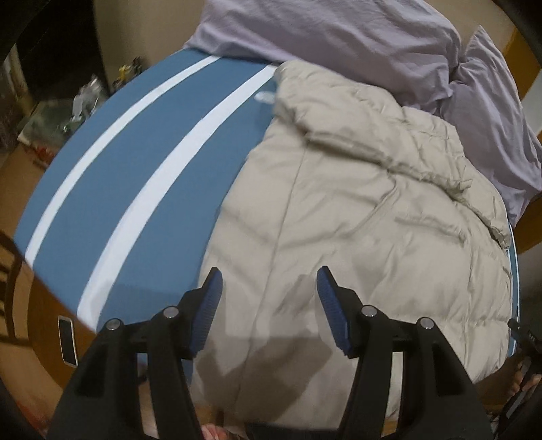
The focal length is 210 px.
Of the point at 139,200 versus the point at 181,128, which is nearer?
the point at 139,200

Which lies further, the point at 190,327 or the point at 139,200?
the point at 139,200

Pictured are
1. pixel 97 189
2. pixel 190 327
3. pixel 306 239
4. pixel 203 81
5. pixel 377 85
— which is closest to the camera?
pixel 190 327

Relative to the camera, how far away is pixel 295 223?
0.522 feet

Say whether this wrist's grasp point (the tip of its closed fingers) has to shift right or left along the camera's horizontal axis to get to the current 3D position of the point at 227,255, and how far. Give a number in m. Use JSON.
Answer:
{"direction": "left", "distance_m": 0.030}

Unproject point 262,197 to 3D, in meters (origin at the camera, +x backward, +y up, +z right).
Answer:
(-0.170, 0.019, -0.006)

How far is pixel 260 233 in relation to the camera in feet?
0.508

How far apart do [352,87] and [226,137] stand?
0.201 meters

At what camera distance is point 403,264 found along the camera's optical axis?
0.477ft

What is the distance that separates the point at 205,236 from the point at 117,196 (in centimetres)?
11.2

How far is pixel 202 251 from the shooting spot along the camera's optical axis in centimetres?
16.7

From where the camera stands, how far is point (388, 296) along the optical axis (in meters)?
0.139

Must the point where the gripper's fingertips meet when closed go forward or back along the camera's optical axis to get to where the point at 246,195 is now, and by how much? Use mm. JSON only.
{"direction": "forward", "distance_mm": 40}

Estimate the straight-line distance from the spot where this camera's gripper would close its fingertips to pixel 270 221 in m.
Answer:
0.044

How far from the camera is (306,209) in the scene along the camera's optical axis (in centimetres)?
16.6

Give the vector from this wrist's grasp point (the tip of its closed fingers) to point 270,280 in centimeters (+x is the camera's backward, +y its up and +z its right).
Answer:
(-0.7, -0.6, 0.1)

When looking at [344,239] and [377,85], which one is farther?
[377,85]

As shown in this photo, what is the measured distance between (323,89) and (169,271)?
256 millimetres

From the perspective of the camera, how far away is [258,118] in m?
0.244

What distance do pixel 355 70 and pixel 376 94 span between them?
0.224ft

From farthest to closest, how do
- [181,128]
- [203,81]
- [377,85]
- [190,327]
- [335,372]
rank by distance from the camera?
1. [377,85]
2. [203,81]
3. [181,128]
4. [335,372]
5. [190,327]

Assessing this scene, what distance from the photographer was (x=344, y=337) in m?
0.068

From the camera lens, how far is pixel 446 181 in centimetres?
21.1

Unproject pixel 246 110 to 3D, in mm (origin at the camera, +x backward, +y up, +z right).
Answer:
(-247, 145, -31)

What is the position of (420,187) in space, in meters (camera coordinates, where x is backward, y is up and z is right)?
(-0.205, 0.041, 0.186)

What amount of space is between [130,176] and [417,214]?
12.15 inches

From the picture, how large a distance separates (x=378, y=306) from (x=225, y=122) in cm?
25.3
